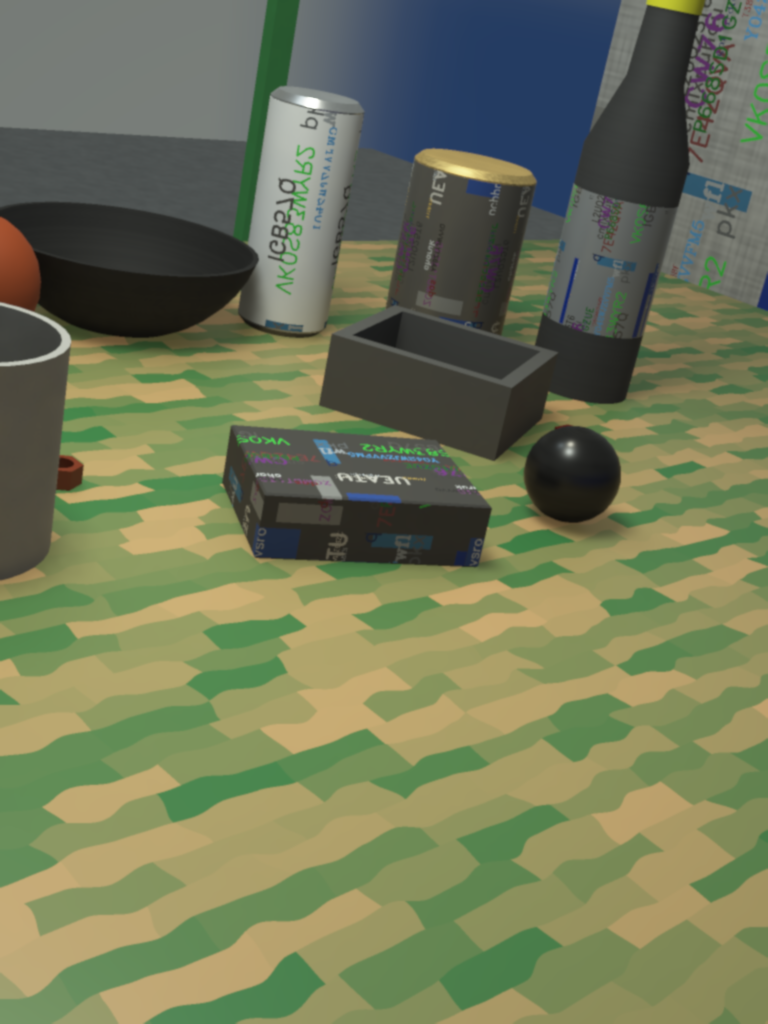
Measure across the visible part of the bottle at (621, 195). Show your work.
Real span ≈ 5.8 cm
Endpoints: (574, 183), (677, 209)
Apparent span = sqrt((677 - 574)^2 + (209 - 183)^2) = 106 px
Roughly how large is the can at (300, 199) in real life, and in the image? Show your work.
Real span ≈ 13.7 cm
Endpoints: (278, 335), (319, 91)
Apparent span = sqrt((319 - 278)^2 + (335 - 91)^2) = 247 px
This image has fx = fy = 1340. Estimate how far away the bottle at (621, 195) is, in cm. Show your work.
Distance = focal length * real span / apparent span = 1340 * 5.8 / 106 = 73.3 cm
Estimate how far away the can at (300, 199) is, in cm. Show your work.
Distance = focal length * real span / apparent span = 1340 * 13.7 / 247 = 74.3 cm
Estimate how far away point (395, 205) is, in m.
5.519
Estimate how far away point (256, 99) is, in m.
3.175
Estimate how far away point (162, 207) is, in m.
4.645
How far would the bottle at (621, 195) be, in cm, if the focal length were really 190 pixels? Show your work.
Distance = focal length * real span / apparent span = 190 * 5.8 / 106 = 10.4 cm
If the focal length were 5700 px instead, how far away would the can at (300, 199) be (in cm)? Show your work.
Distance = focal length * real span / apparent span = 5700 * 13.7 / 247 = 316.2 cm
